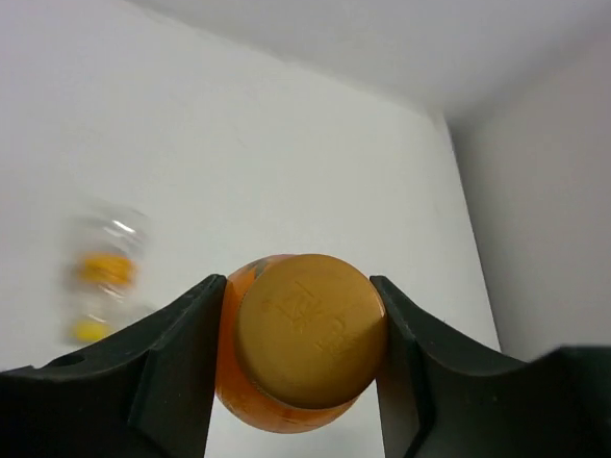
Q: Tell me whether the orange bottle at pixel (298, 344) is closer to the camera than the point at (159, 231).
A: Yes
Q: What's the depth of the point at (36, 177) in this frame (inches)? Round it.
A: Around 19 inches
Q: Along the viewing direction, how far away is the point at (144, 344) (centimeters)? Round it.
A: Around 9 centimeters
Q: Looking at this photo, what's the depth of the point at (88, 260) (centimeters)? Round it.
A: Around 43 centimeters
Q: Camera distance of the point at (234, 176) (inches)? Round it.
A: Around 24 inches
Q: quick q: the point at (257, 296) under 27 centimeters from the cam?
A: Yes
